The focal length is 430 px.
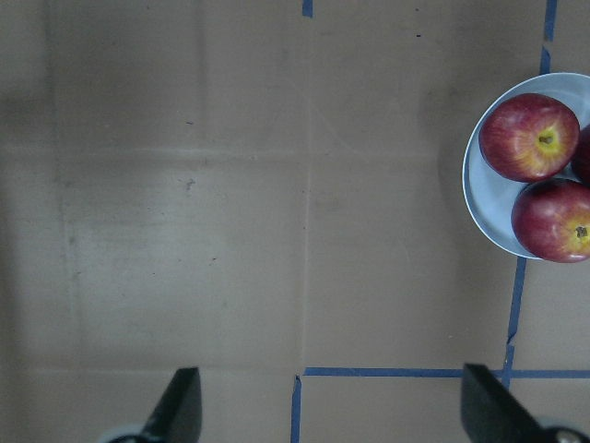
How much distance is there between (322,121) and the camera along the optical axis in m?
0.43

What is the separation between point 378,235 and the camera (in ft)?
1.48

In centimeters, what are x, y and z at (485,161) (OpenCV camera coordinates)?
(19.0, -6.1, 42.9)

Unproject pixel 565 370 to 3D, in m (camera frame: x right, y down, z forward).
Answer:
(0.307, 0.168, 0.485)

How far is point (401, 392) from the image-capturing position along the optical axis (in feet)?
1.60

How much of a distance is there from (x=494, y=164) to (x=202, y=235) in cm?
29.3

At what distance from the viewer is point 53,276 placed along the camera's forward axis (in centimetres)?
45.2

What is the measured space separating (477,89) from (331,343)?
1.001 feet

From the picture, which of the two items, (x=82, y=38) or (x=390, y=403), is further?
(x=390, y=403)

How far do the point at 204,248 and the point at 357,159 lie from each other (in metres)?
0.18

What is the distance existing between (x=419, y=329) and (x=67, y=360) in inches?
15.35

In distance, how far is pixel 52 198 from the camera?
43.7cm

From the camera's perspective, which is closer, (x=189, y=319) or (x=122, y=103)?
(x=122, y=103)

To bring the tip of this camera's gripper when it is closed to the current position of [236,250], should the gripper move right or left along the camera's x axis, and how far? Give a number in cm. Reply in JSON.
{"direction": "left", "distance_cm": 7.5}

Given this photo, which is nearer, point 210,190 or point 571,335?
point 210,190

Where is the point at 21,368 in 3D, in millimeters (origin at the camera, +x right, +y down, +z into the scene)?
(-304, 161, 471)

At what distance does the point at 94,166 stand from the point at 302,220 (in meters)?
0.22

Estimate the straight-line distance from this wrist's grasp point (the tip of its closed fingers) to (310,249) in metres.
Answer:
0.29

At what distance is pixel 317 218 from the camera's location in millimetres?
446

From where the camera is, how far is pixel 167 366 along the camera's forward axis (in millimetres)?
475

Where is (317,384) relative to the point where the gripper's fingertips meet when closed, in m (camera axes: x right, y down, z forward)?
(0.012, 0.124, 0.322)

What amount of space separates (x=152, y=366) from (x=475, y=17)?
0.49m

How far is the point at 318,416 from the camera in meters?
0.49

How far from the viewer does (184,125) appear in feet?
1.40

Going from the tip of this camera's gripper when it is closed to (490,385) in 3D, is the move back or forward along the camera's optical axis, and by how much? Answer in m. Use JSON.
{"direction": "back", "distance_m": 0.033}
